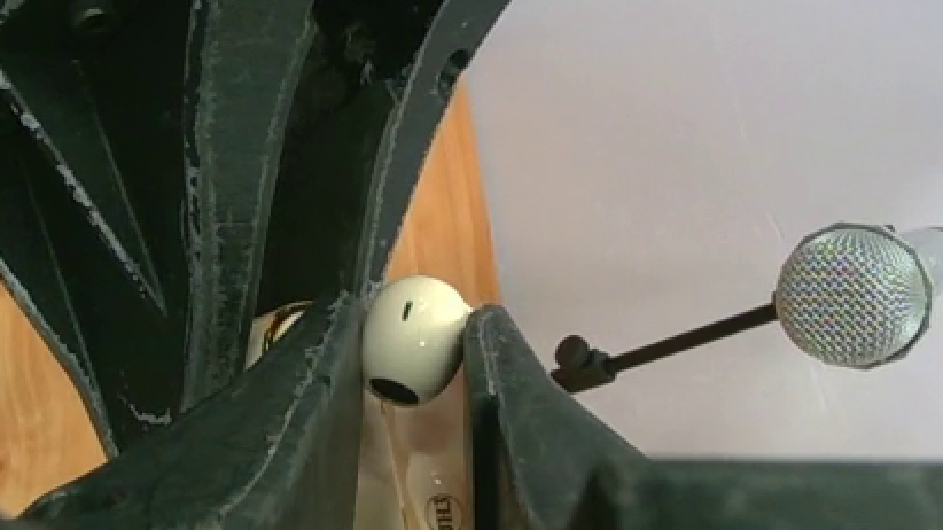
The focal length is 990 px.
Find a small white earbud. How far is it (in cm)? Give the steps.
Pixel: (416, 315)
Endpoints: (399, 405), (426, 279)
Size in the image = √((426 - 399)² + (405 - 279)²) = 129 px
True size ≈ 1.7 cm
Depth = focal length × true size / size in the image = 990 × 1.7 / 129 = 13.0 cm
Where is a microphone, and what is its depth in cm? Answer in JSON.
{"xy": [870, 274], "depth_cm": 31.1}
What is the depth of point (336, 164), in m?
0.165
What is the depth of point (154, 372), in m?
0.148
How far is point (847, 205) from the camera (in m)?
0.665
